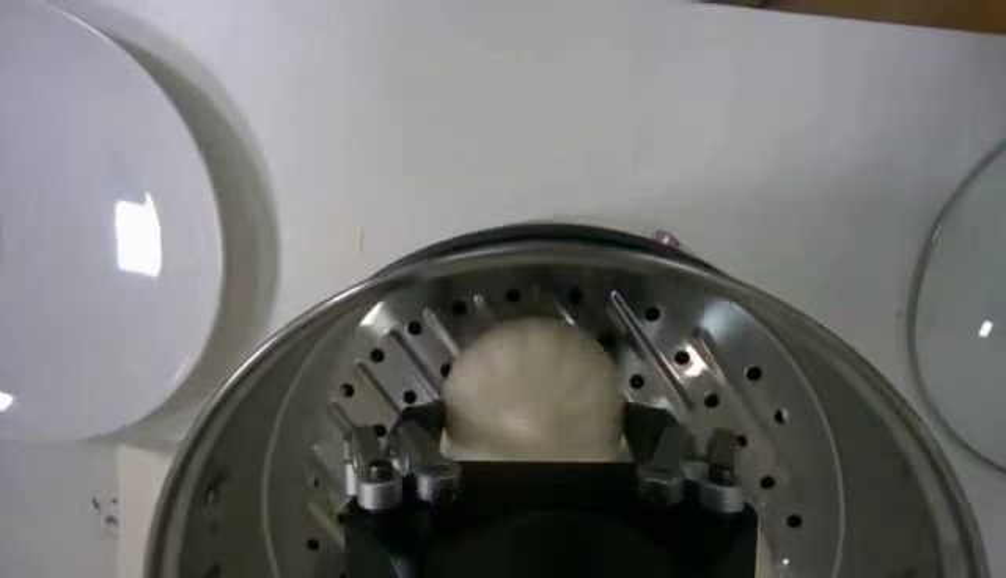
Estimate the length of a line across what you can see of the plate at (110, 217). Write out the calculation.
True size: about 28.5 cm
Edges: (111, 41), (111, 431)
Size in the image = 431 - 41 = 390 px
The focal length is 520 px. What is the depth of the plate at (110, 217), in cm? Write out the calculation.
Distance from the camera = focal length * true size / size in the image = 520 * 28.5 / 390 = 38.0 cm
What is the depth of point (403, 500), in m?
0.150
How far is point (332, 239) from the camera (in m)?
0.380
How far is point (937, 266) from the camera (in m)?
0.364
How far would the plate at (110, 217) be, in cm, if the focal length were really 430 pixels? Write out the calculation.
Distance from the camera = focal length * true size / size in the image = 430 * 28.5 / 390 = 31.4 cm
